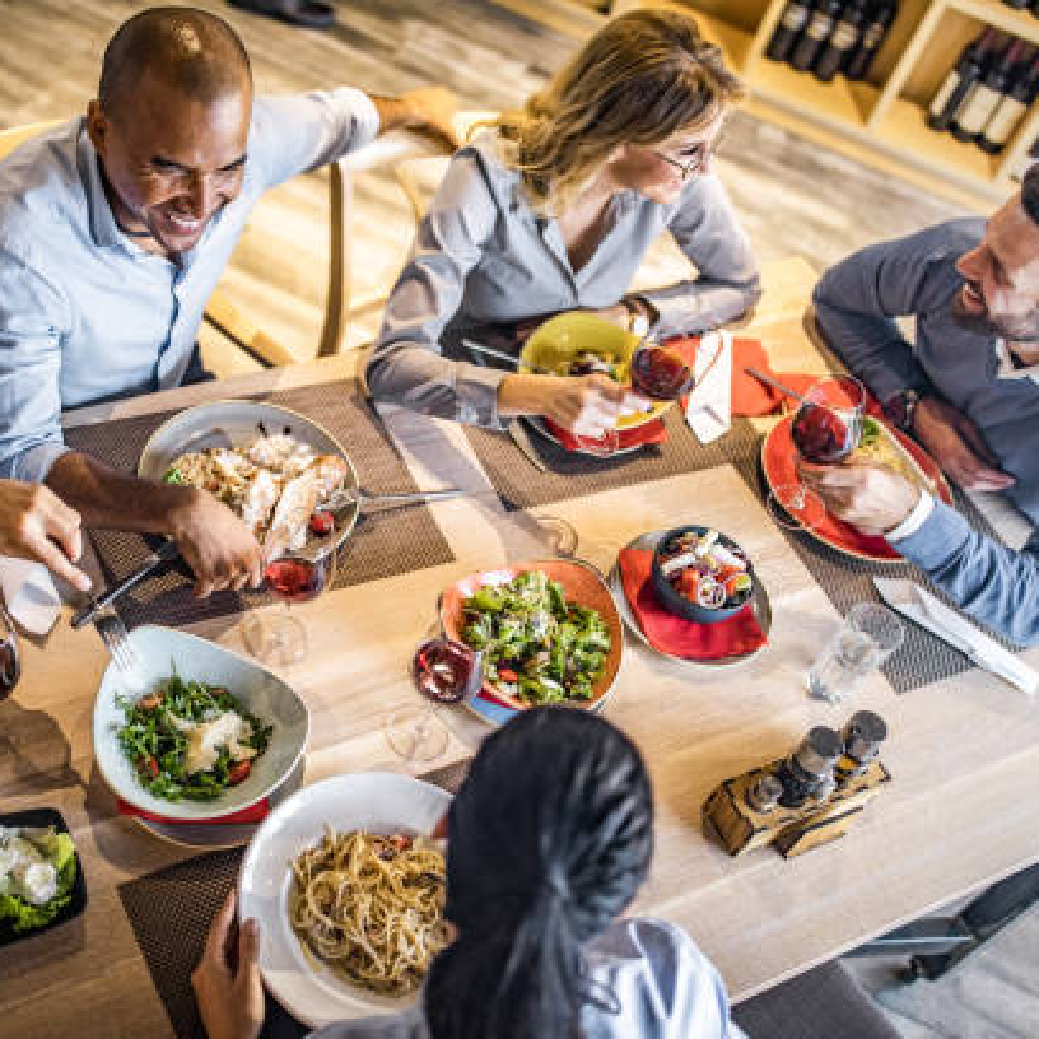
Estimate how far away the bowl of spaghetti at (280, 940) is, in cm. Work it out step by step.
Opposite edges: (347, 772), (347, 1020)
True size ≈ 30.2 cm
Apparent size = 1020 − 772 = 248 px
Focal length ≈ 1080 px
Depth = focal length × true size ÷ apparent size = 1080 × 30.2 ÷ 248 = 131.5 cm
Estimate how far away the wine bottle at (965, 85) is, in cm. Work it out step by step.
Opposite edges: (992, 32), (930, 127)
True size ≈ 42.5 cm
Apparent size = √((992 − 930)² + (127 − 32)²) = 113 px
Depth = focal length × true size ÷ apparent size = 1080 × 42.5 ÷ 113 = 406.2 cm
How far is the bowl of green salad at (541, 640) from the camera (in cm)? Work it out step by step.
Opposite edges: (440, 631), (622, 631)
True size ≈ 26.9 cm
Apparent size = 622 − 440 = 182 px
Depth = focal length × true size ÷ apparent size = 1080 × 26.9 ÷ 182 = 159.6 cm
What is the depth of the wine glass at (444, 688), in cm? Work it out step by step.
Opposite edges: (460, 643), (399, 756)
True size ≈ 17.8 cm
Apparent size = √((460 − 399)² + (756 − 643)²) = 128 px
Depth = focal length × true size ÷ apparent size = 1080 × 17.8 ÷ 128 = 150.2 cm
